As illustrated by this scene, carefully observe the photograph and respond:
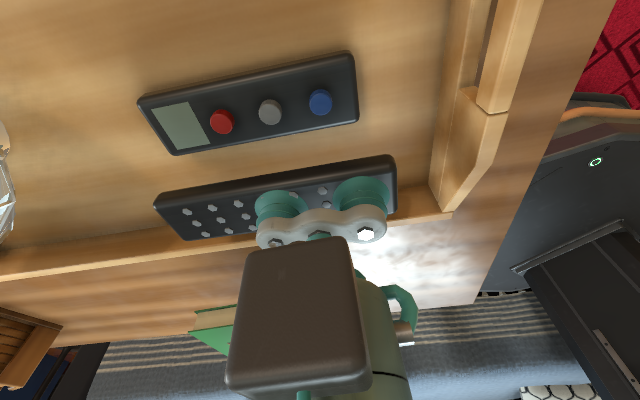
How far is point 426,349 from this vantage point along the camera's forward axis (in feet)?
2.57

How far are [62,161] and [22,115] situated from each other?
0.127 feet

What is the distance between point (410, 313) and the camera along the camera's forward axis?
0.322 feet

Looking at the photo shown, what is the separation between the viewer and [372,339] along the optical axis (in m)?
0.08

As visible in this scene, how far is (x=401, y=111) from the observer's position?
0.19 metres

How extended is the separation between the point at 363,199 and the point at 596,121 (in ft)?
1.99

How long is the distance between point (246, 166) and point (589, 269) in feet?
2.55

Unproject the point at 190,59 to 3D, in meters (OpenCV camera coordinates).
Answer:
(-0.080, -0.086, 0.160)

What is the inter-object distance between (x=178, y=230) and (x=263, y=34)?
13.4cm

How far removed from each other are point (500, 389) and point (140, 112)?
1145mm

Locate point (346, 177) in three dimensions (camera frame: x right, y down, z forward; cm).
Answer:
(1.4, -1.2, 14.1)

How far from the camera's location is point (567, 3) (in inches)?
5.92

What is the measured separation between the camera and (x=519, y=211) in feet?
1.79

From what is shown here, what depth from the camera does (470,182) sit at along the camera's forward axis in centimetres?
16.2

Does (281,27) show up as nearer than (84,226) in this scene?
Yes

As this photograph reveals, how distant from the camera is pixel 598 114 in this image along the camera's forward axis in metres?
0.48

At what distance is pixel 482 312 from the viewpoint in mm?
823

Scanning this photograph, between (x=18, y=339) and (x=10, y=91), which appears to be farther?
(x=18, y=339)

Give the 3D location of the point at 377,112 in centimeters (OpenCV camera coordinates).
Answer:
(4.1, -6.3, 18.6)

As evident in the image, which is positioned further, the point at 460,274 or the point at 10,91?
the point at 460,274

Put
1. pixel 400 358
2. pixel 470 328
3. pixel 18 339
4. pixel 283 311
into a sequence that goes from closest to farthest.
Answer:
1. pixel 283 311
2. pixel 400 358
3. pixel 18 339
4. pixel 470 328

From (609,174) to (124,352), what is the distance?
4.786 ft

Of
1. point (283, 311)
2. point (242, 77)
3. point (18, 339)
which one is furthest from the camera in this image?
point (18, 339)
